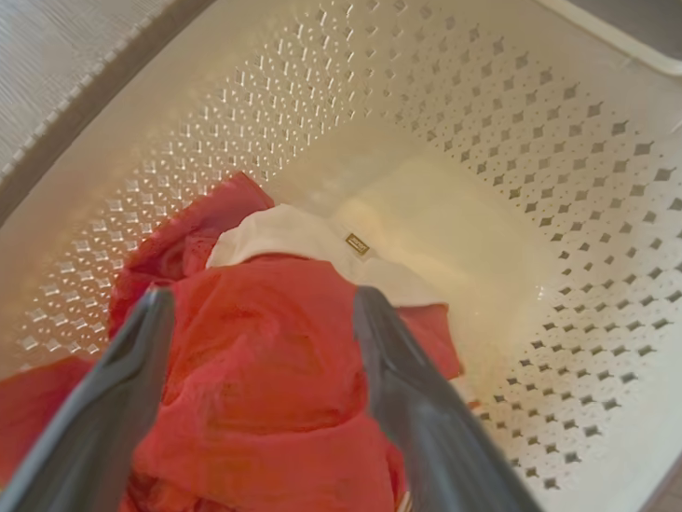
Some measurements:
From the lens, the spot at pixel (416, 93) is about 0.26 m away.
As for the spot at pixel (7, 102) and the spot at pixel (462, 90), the farther away is the spot at pixel (7, 102).
Weighing the spot at pixel (338, 83) against the spot at pixel (123, 223) for camera distance, the nearer is the spot at pixel (123, 223).
